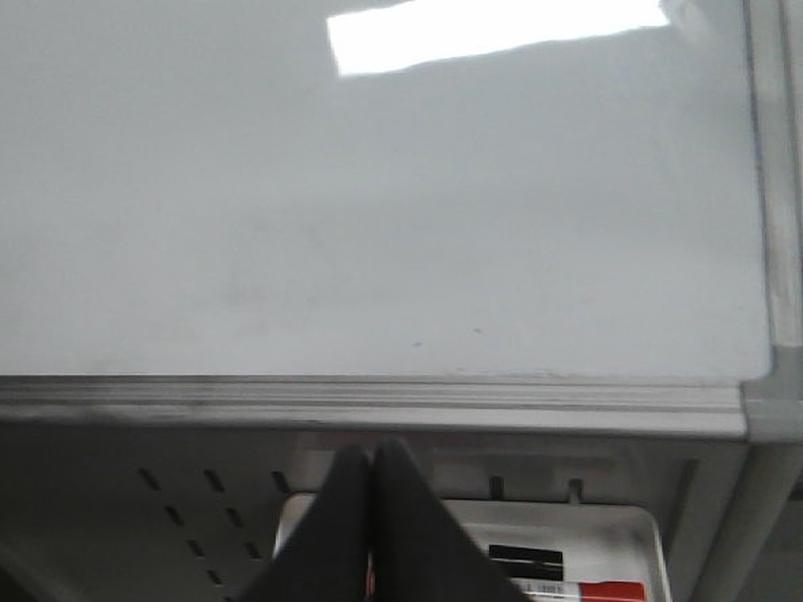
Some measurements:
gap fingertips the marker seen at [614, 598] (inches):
10.8
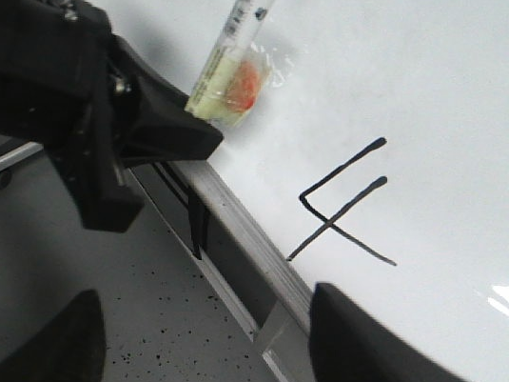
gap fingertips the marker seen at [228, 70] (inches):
6.5
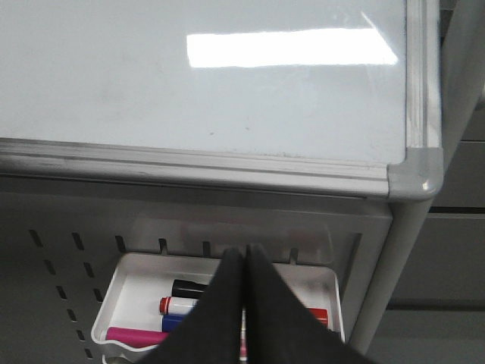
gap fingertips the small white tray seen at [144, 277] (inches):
10.1
